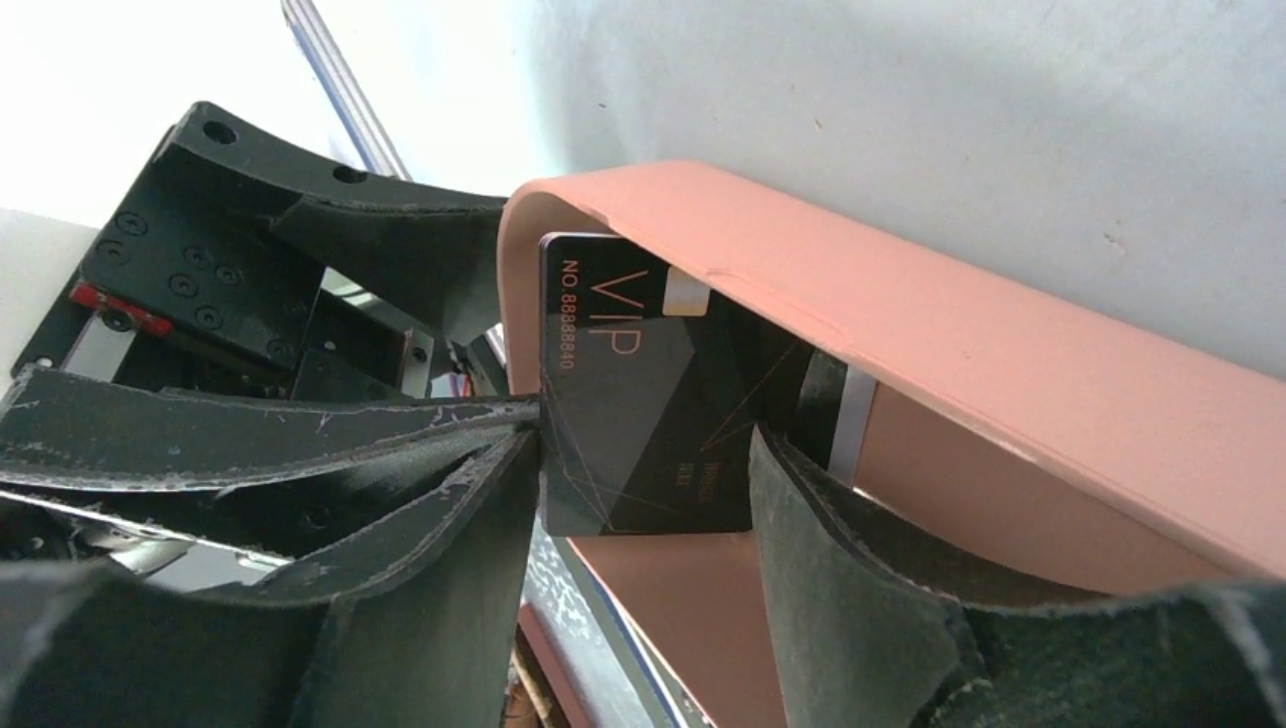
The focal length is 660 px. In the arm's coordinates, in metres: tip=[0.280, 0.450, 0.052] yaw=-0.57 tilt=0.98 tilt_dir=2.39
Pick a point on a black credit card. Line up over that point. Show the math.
Black credit card: at (672, 370)
Spot straight below the gripper: (765, 374)
Gap right in the image ≈ 0.004 m
Gap up in the image ≈ 0.022 m
Image right, in the arm's axes = (cos(yaw), sin(yaw)) = (cos(-0.57), sin(-0.57)) = (0.842, -0.540)
Image up, in the arm's axes = (-sin(yaw), cos(yaw)) = (0.540, 0.842)
Move = gap right × image right + gap up × image up = 0.004 × (0.842, -0.540) + 0.022 × (0.540, 0.842) = (0.015, 0.016) m
Target = tip + move = (0.280, 0.450) + (0.015, 0.016) = (0.295, 0.466) m
Length of the move = √(0.015² + 0.016²) = 0.022 m
Lined up already (within 0.02 m)? 0.022 ≥ 0.02, so no
